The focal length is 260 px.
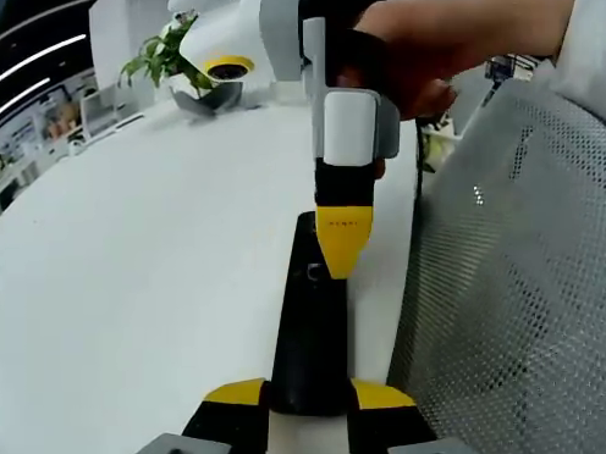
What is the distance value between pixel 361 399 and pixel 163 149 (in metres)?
0.486

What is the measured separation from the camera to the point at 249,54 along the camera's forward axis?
10.7cm

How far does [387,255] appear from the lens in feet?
0.617

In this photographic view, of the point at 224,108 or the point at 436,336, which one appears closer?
the point at 436,336

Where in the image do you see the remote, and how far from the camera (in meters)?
[307,347], 0.119 meters

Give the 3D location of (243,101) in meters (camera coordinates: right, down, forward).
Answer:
(-0.166, -0.353, 0.651)

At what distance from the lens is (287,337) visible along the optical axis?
12.6 cm

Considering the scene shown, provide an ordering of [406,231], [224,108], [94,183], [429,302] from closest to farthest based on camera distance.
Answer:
[429,302] → [406,231] → [94,183] → [224,108]

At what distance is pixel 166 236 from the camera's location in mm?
221

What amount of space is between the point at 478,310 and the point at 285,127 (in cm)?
40.7

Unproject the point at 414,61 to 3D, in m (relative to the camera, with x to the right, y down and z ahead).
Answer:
(0.054, -0.084, 0.101)

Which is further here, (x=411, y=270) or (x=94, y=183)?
(x=94, y=183)

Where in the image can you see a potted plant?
(159,54)

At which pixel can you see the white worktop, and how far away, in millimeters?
(115, 280), 180 millimeters

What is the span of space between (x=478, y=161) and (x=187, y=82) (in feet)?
2.226

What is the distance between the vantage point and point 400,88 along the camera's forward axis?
11.2 centimetres

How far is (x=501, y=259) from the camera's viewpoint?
0.116 meters

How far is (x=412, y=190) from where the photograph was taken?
25.8 centimetres

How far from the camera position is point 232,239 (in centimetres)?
21.1

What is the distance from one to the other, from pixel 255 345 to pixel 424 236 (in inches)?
6.33
